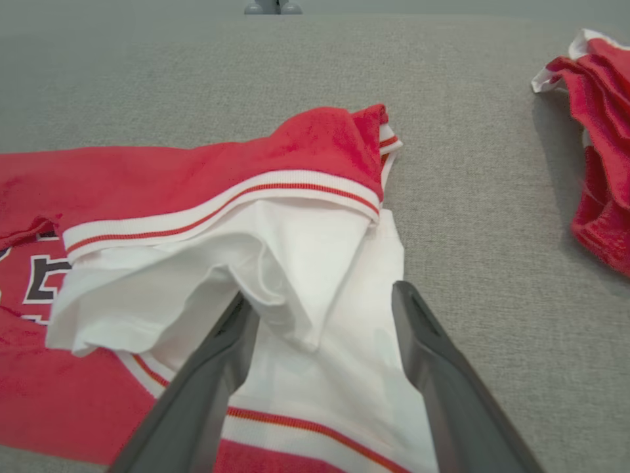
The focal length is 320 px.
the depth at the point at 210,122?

It's roughly 9.0 inches from the lens.

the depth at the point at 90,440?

It's roughly 5.0 inches from the lens.

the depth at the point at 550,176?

It's roughly 7.3 inches from the lens.

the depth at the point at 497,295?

It's roughly 5.9 inches from the lens.

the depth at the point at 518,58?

It's roughly 10.0 inches from the lens.

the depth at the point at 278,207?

It's roughly 5.5 inches from the lens.

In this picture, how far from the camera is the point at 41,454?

About 5.1 inches.

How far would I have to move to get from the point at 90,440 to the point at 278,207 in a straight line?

Estimated: 4.9 inches.

